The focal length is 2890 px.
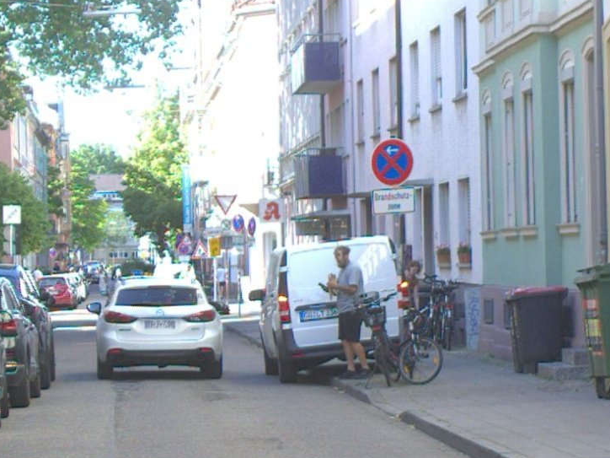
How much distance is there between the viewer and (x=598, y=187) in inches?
1461

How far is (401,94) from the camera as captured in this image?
210ft

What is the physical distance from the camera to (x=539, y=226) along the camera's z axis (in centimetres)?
4103

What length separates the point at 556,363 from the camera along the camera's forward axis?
35846 millimetres
